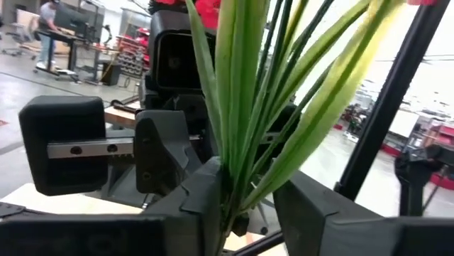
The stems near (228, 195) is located 0.7 inches from the end effector's fingertips.
